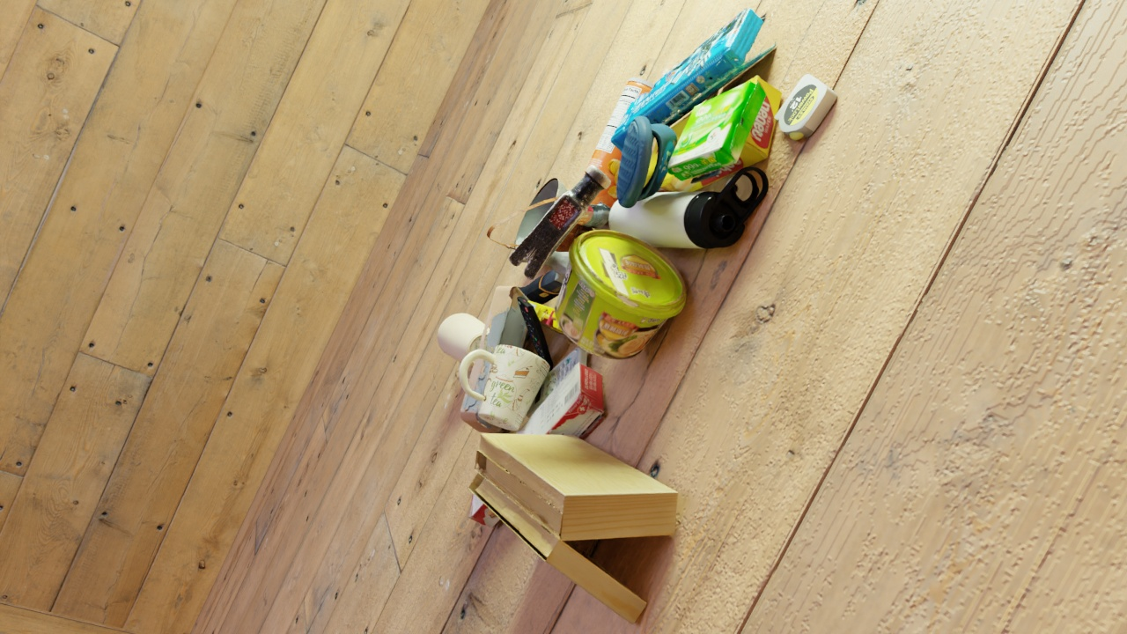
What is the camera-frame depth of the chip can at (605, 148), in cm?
120.5
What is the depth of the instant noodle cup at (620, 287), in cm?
94.0
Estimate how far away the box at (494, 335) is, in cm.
120.8
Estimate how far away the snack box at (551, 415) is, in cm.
107.1
